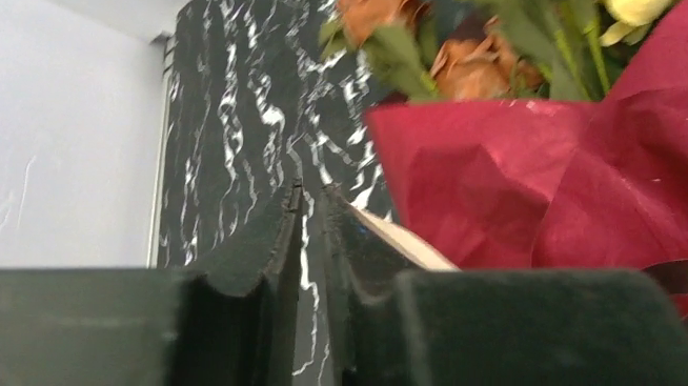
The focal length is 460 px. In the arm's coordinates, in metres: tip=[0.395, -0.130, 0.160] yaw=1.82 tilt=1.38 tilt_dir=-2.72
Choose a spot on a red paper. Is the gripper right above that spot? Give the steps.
Red paper: pixel (650, 175)
Going straight down, the gripper lands at: (482, 254)
Gap right in the image ≈ 0.086 m
Gap up in the image ≈ 0.006 m
Image right, in the arm's axes = (cos(yaw), sin(yaw)) = (cos(1.82), sin(1.82)) = (-0.247, 0.969)
Image up, in the arm's axes = (-sin(yaw), cos(yaw)) = (-0.969, -0.247)
Move = gap right * image right + gap up * image up = 0.086 * (-0.247, 0.969) + 0.006 * (-0.969, -0.247) = (-0.027, 0.082) m
Goal = tip + move = (0.395, -0.130) + (-0.027, 0.082) = (0.368, -0.048) m
Length of the move = sqrt((-0.027)^2 + 0.082^2) = 0.086 m
Lined up (within 0.02 m)? 0.086 >= 0.02, so no
